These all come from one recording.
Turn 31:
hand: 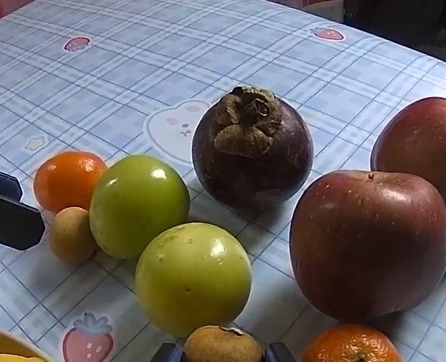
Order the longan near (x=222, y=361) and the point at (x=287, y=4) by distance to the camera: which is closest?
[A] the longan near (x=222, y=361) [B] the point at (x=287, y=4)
A
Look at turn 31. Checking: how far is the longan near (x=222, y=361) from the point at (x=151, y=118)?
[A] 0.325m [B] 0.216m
B
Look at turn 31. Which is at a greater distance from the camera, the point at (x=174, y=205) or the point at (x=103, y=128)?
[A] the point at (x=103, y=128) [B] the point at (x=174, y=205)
A
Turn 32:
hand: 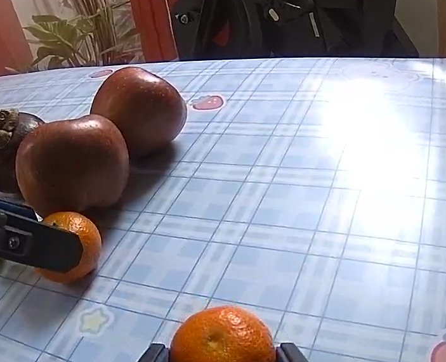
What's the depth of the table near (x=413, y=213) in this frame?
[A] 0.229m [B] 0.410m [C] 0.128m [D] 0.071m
A
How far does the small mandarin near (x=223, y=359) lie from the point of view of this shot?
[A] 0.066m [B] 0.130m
B
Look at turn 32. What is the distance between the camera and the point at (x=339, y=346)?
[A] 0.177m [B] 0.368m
A
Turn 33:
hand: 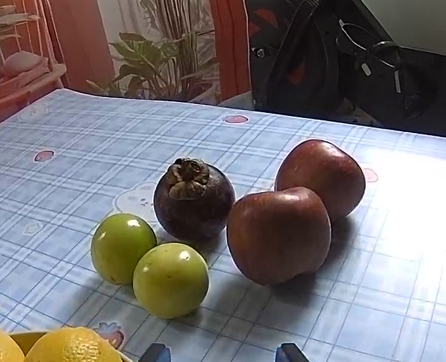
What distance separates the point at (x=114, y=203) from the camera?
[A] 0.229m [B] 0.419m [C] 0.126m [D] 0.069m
B
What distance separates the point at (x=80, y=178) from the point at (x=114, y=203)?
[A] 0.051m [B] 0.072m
B
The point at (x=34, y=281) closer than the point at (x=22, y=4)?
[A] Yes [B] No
A
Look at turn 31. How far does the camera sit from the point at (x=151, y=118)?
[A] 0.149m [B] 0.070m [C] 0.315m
C
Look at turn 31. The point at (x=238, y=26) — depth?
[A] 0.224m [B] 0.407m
B
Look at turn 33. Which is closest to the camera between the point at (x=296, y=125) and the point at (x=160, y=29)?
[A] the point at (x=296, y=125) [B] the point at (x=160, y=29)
A
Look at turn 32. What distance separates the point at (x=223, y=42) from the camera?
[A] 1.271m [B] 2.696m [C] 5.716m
A
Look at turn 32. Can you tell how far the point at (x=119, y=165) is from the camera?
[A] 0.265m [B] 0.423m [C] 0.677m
A
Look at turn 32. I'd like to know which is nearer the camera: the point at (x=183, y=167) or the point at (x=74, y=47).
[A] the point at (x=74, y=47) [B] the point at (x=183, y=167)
B
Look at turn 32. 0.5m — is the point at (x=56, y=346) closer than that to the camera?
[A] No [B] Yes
B
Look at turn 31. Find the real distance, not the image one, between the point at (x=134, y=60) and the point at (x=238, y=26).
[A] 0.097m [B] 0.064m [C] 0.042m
A
